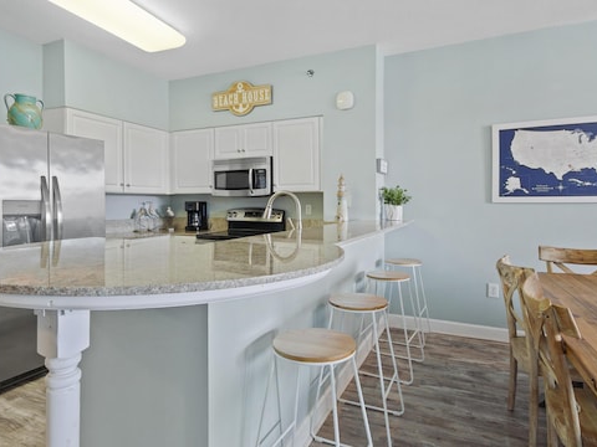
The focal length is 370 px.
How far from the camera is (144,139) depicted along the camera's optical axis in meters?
4.03

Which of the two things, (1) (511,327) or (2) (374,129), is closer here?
(1) (511,327)

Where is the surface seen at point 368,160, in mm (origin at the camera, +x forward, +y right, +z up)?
(3388, 643, 572)

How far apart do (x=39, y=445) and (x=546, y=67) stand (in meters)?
4.32

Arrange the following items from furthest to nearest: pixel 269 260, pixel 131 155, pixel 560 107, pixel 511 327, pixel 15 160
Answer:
1. pixel 131 155
2. pixel 560 107
3. pixel 15 160
4. pixel 511 327
5. pixel 269 260

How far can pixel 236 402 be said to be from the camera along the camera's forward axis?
1.34 m

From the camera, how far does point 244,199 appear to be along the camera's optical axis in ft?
14.1

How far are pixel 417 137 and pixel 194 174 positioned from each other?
7.89 feet

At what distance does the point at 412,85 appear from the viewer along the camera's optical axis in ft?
11.6

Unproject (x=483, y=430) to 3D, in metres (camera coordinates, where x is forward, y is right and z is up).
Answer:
(1.97, 0.98, -1.10)

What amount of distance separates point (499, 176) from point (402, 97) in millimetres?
1160

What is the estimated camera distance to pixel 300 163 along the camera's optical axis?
12.0 feet

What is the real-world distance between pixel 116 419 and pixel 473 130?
3362mm

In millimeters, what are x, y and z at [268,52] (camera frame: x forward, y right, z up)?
(3537, -287, 1620)

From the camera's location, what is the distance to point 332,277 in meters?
2.29

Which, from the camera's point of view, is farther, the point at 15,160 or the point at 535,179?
the point at 535,179

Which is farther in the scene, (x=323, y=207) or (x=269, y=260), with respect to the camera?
(x=323, y=207)

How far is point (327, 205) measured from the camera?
3.58 meters

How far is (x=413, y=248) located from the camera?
3.60 meters

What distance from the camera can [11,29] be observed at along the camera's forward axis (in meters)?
3.07

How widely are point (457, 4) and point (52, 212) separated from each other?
3290 millimetres

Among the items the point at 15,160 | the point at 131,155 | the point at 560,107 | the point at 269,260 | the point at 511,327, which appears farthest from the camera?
the point at 131,155

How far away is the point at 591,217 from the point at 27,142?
14.1 feet
